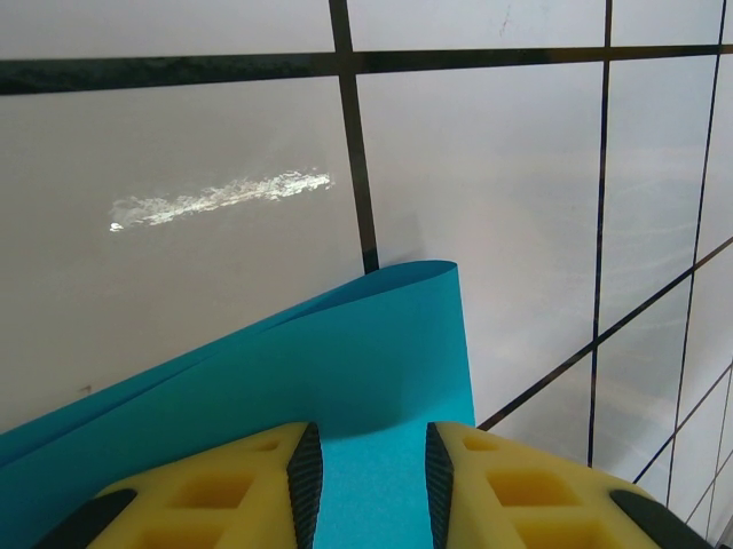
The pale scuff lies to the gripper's left.
